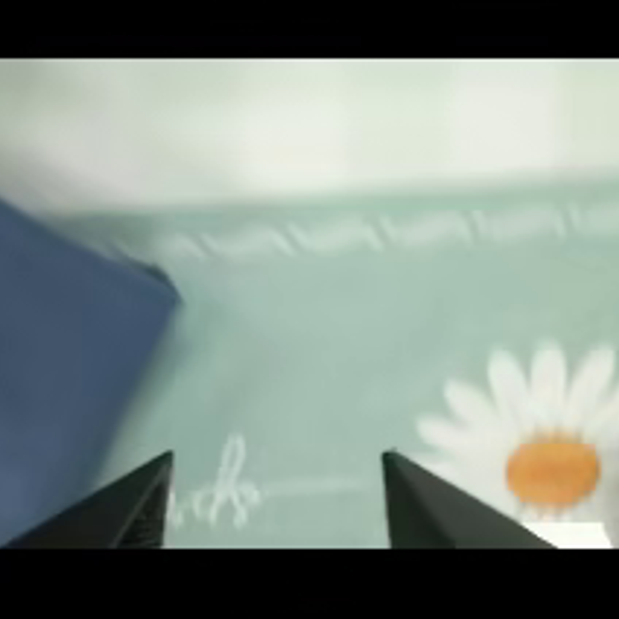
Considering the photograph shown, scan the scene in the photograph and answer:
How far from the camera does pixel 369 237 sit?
10.63 inches

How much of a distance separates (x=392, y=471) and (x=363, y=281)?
4.15 inches

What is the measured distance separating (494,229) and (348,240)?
0.186ft

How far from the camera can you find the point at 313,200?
0.268 m

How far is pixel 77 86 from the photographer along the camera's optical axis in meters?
0.263

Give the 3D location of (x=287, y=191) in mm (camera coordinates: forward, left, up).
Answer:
(268, 9, 47)

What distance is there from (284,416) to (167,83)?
0.143 metres

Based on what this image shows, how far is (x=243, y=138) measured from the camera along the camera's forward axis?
265 mm

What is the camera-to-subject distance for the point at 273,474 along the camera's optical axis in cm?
29.2

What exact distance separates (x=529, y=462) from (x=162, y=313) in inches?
6.55

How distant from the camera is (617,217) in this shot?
10.49 inches

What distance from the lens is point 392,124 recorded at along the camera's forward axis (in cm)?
26.2

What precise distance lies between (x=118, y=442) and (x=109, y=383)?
1.21 inches

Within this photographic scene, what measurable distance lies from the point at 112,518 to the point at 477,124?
0.198 meters

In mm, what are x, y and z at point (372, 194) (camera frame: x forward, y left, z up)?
(267, -24, 45)

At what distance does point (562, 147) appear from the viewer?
0.862 ft

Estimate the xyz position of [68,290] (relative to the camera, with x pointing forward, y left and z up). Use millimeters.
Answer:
(273, 100, 8)

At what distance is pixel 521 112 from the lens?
0.261 meters
